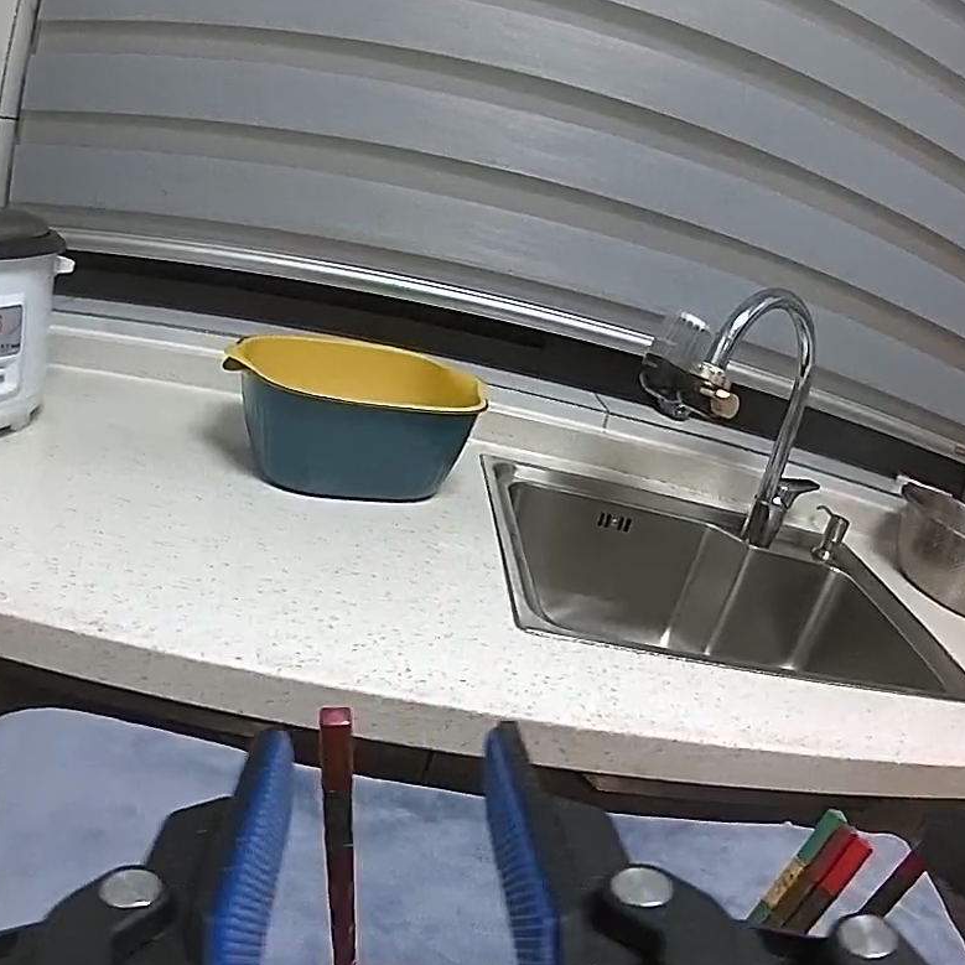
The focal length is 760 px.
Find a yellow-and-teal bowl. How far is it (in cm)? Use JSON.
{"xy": [359, 416], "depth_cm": 70.0}
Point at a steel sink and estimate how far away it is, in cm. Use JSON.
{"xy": [706, 584], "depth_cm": 98.2}
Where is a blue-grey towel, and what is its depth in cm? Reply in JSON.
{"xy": [11, 824], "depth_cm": 38.6}
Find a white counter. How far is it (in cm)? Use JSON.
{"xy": [136, 534], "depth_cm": 61.5}
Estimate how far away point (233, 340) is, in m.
1.005
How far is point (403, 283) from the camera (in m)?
0.966
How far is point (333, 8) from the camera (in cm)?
80.8
